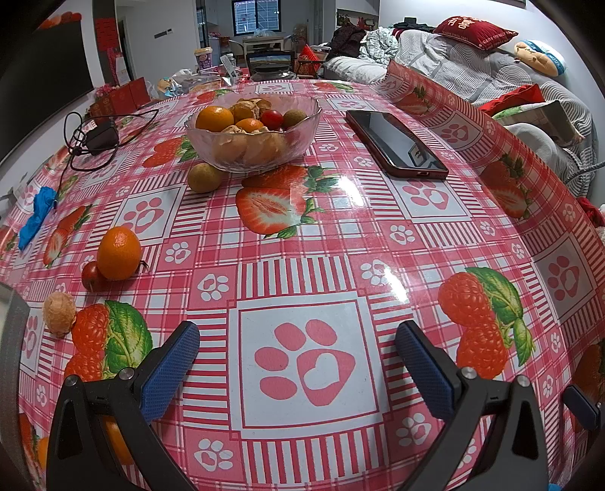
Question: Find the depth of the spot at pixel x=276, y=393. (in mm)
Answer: Maybe 94mm.

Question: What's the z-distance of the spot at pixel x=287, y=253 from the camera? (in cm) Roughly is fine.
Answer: Depth: 14cm.

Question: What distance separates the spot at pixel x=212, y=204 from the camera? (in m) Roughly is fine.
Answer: That's 0.17m.

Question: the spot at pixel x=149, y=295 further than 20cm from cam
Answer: No

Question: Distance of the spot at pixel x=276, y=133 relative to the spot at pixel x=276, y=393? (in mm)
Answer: roughly 168mm

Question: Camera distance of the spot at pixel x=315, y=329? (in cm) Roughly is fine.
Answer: It's 11cm away.

